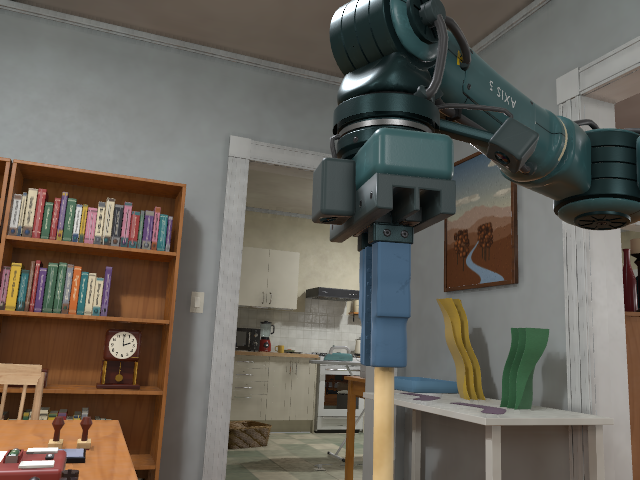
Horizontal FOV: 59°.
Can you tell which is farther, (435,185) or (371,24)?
(371,24)

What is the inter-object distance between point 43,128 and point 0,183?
373 millimetres

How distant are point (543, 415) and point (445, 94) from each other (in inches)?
78.19

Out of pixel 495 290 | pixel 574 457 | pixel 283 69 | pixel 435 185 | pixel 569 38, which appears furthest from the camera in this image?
pixel 283 69

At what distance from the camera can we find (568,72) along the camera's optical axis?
100.09 inches

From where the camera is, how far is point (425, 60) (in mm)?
367

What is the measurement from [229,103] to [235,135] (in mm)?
201

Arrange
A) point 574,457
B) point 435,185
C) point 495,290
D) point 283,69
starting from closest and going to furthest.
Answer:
point 435,185 < point 574,457 < point 495,290 < point 283,69

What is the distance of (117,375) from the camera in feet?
9.145

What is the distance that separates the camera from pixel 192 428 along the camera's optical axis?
307.5cm

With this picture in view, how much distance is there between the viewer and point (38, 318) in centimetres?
284.5

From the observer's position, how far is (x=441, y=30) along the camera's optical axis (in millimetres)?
352

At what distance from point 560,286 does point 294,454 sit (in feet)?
11.901

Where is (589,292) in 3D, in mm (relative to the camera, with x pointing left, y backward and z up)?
(-1099, -2320, -214)

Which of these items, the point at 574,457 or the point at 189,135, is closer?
the point at 574,457

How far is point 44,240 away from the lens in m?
2.658

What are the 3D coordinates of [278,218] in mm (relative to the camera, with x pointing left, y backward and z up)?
(551, -7551, 285)

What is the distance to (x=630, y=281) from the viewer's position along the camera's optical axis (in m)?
3.108

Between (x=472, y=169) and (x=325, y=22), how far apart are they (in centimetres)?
114.2

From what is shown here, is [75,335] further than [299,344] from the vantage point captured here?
No

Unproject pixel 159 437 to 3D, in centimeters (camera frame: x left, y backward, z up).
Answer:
(76.3, -270.6, -93.9)

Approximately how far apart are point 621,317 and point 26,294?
2615 mm

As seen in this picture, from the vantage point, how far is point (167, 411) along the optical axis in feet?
9.979
